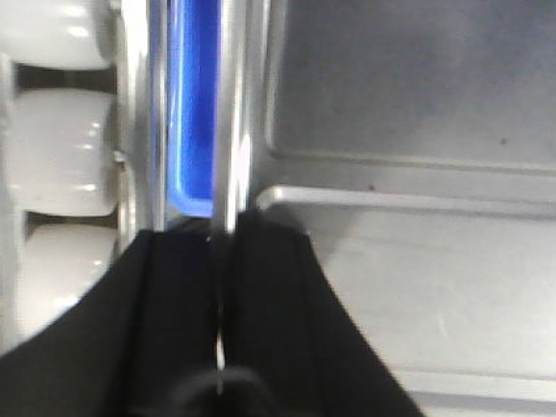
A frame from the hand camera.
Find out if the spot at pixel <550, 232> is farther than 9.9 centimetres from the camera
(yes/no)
yes
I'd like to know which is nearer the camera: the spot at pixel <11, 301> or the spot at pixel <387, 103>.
spot at pixel <387, 103>
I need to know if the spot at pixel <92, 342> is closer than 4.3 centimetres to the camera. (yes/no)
no
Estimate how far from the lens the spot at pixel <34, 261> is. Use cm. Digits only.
16.2
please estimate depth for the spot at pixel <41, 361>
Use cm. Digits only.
7.1
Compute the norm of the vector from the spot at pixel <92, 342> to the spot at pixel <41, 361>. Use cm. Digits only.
0.7
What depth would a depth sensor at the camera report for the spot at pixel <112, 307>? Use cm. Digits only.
8.6
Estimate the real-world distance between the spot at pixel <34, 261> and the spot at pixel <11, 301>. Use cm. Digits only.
1.4
